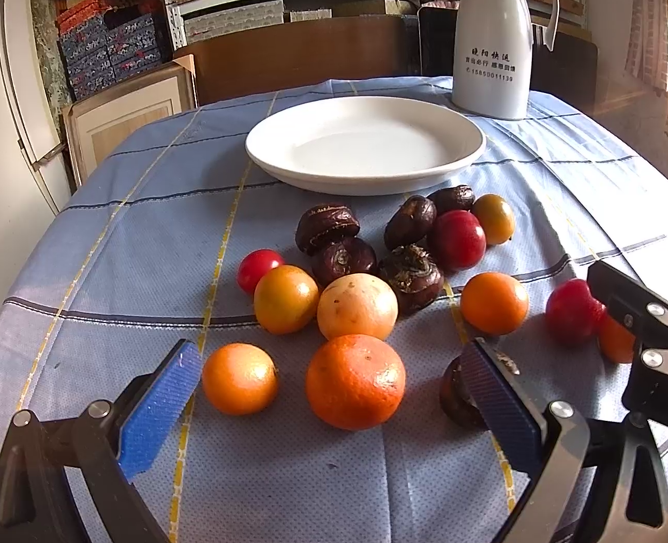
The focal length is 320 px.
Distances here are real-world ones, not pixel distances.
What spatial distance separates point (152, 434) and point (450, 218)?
0.195 m

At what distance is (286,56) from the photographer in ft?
3.205

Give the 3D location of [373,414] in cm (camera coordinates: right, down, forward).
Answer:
(1.6, 5.9, 12.1)

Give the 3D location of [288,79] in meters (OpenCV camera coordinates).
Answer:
(-0.171, -0.718, 1.034)

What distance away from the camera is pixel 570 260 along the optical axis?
19.4cm

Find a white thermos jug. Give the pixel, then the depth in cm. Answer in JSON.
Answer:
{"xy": [493, 35], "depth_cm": 33.8}

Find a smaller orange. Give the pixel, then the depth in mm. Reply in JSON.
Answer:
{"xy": [239, 378], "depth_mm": 133}

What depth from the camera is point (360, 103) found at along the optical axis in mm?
402

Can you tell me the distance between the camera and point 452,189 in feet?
0.709

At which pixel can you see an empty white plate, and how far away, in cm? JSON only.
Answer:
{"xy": [366, 146], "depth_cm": 34.3}

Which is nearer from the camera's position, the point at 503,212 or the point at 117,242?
the point at 503,212

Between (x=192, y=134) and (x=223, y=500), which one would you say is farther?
(x=192, y=134)

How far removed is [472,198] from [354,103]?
27.0 centimetres

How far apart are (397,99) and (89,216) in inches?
17.28

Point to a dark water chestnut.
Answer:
[454,397]

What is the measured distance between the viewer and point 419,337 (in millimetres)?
176

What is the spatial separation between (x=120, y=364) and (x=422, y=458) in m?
0.188

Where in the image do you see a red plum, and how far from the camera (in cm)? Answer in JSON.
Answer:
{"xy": [457, 239], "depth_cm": 19.0}

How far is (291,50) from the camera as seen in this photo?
96.6 centimetres

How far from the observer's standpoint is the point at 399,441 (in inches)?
5.28

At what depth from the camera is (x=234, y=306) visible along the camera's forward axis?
0.663 feet

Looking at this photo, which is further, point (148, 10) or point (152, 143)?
point (148, 10)
